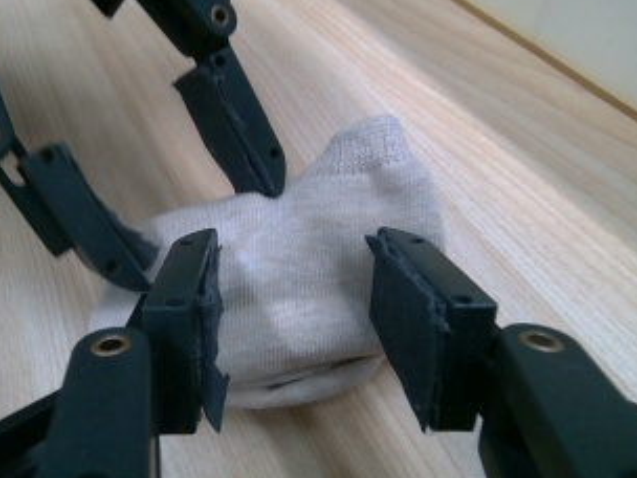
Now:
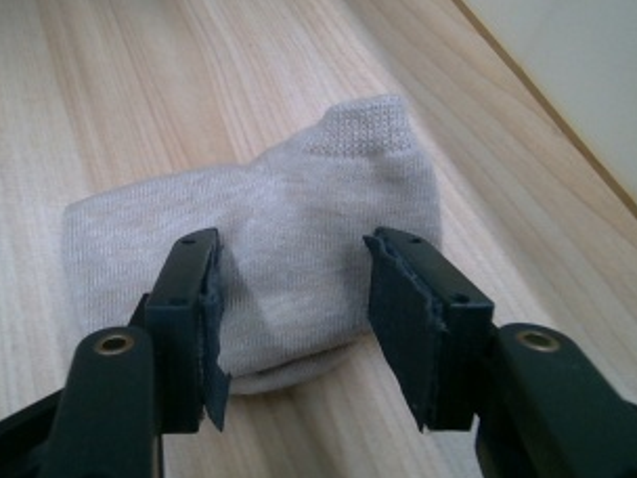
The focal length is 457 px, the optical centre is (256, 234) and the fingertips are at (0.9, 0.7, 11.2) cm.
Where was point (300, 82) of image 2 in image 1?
[339, 86]
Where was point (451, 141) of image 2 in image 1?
[485, 110]
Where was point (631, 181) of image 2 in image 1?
out of view
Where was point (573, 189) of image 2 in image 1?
[607, 132]
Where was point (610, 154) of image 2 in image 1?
[635, 94]
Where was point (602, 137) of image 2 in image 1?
[624, 81]
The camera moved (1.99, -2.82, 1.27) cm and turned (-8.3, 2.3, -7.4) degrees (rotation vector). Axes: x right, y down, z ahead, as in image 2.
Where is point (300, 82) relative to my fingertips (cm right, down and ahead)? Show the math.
Match in image 1: (339, 86)
Lens distortion: small
Corrected for the turn = (339, 86) rotated by (8.3, -2.3, 7.4) degrees = (348, 22)
Parallax in y = 22 - 82 = -60 px
Pixels from centre = 22 - 234 = -212 px
Depth = (focal length * move down - pixels from centre * move ahead) / parallax = (457 * (-2.82) - (-212) * 1.27) / (-60) = (-1288.74 - (-269.24)) / (-60) = -1019.5 / (-60) = 17.0 cm
Right of the camera = (x - centre x) * depth / focal length = (300 - 256) * 17.0 / 457 = 1.6 cm
Down from the camera = (y - centre y) * depth / focal length = (82 - 234) * 17.0 / 457 = -5.7 cm
From the fingertips = (right, down, depth) - fingertips = (1.6, -5.7, 17.0) - (0.9, 0.7, 11.2) = (0.7, -6.4, 5.8) cm
Between the fingers? no
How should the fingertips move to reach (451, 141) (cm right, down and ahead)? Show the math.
Match in image 1: (485, 110)
Lens distortion: small
Corrected for the turn = (485, 110) rotated by (8.3, -2.3, 7.4) degrees = (491, 70)
Parallax in y = 70 - 141 = -71 px
Pixels from centre = 70 - 234 = -164 px
Depth = (focal length * move down - pixels from centre * move ahead) / parallax = (457 * (-2.82) - (-164) * 1.27) / (-71) = (-1288.74 - (-208.28)) / (-71) = -1080.46 / (-71) = 15.2 cm
Right of the camera = (x - centre x) * depth / focal length = (451 - 256) * 15.2 / 457 = 6.5 cm
Down from the camera = (y - centre y) * depth / focal length = (141 - 234) * 15.2 / 457 = -3.1 cm
From the fingertips = (right, down, depth) - fingertips = (6.5, -3.1, 15.2) - (0.9, 0.7, 11.2) = (5.6, -3.8, 4.0) cm
Between the fingers? no
